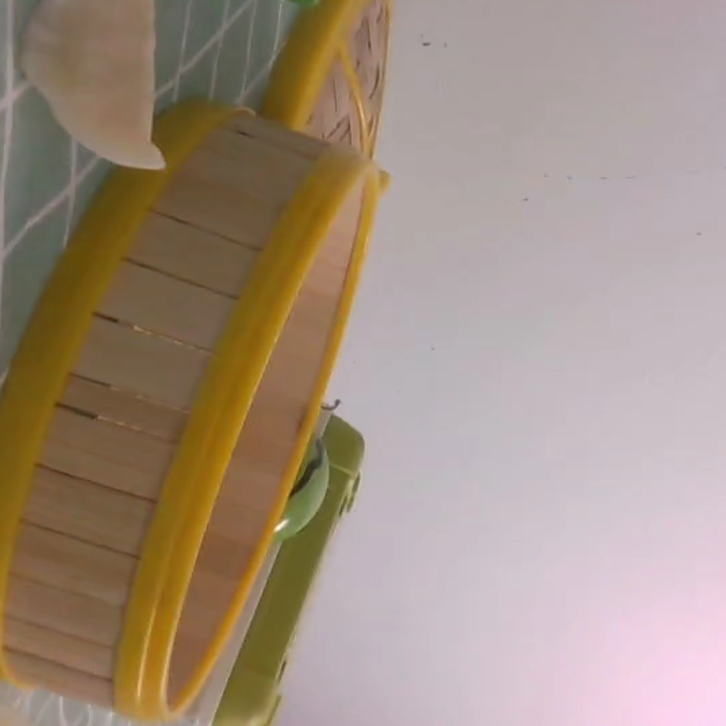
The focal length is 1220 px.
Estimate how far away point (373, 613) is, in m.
1.020
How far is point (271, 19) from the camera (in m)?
0.540
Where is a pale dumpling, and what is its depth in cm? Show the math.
Location: (92, 22)
Endpoints: (23, 50), (154, 49)
Span in pixels = sqrt((154 - 23)^2 + (50 - 49)^2) = 131 px
Actual span ≈ 3.2 cm
Distance = focal length * actual span / span in pixels = 1220 * 3.2 / 131 = 29.8 cm
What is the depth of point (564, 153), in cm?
81.2
